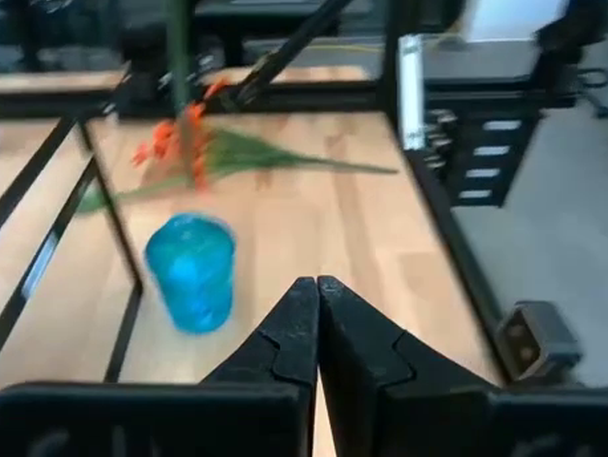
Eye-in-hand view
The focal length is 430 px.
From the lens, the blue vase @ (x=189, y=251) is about 32.2 cm away.
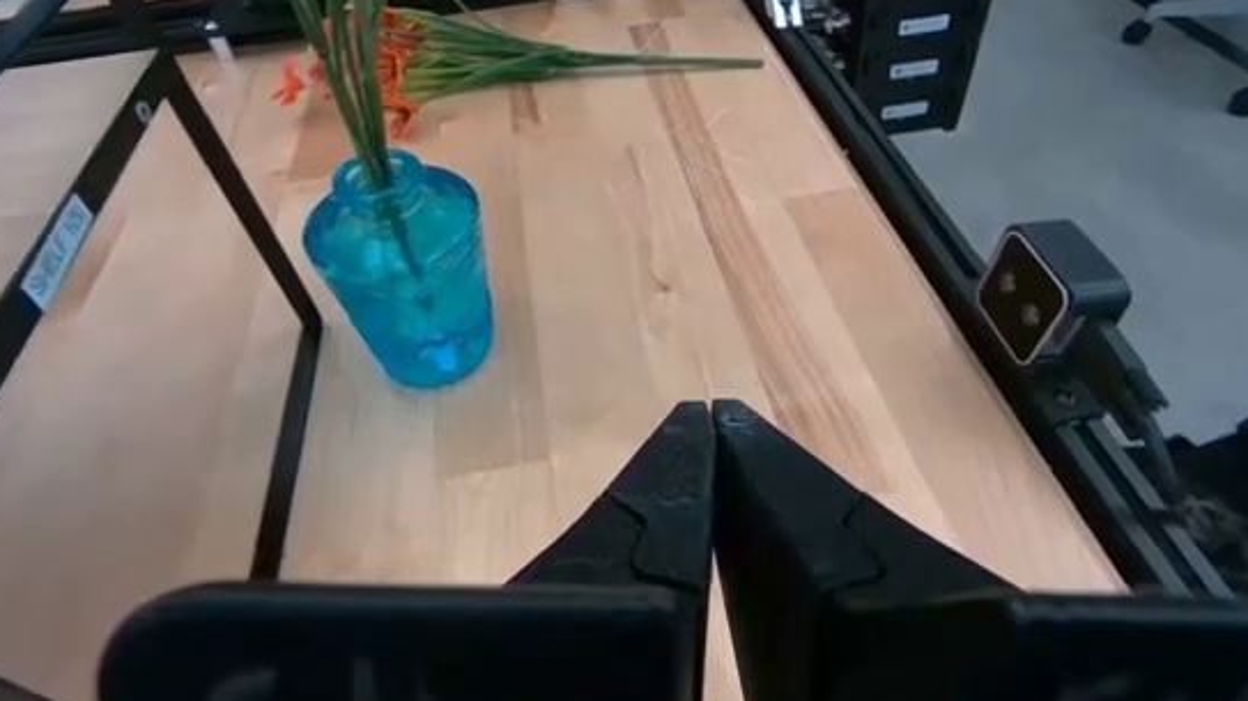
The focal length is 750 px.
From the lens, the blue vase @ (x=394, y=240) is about 28.5 cm away.
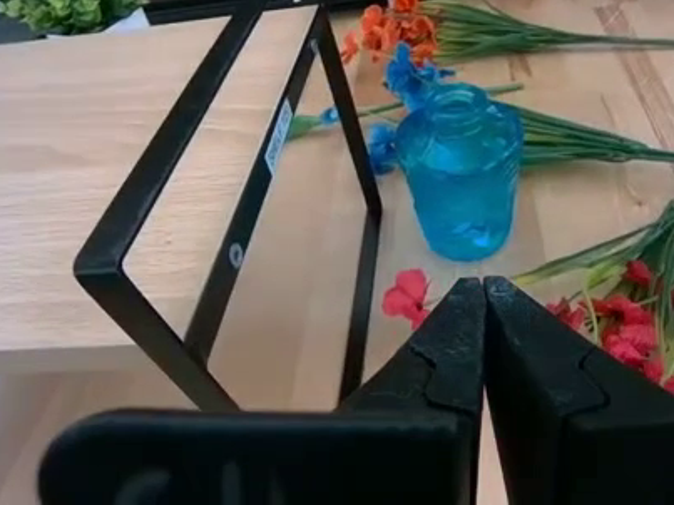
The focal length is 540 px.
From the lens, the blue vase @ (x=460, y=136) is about 28.5 cm away.
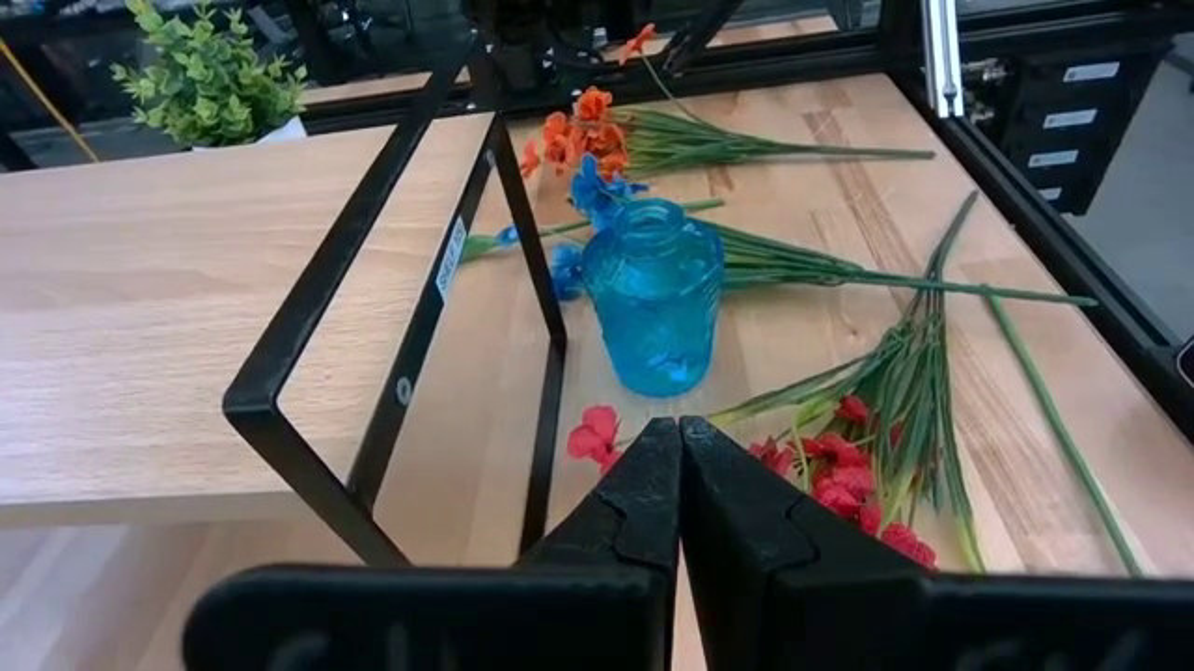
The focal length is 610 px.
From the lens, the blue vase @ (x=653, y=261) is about 28.5 cm away.
